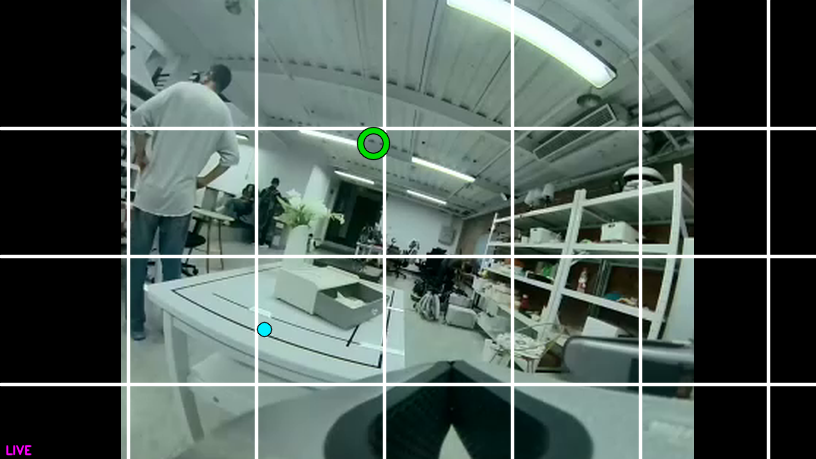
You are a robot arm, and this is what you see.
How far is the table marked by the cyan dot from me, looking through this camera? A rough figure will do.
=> 0.4 metres
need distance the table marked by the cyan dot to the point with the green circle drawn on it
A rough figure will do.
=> 4.4 metres
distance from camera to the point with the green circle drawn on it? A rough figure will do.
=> 4.4 metres
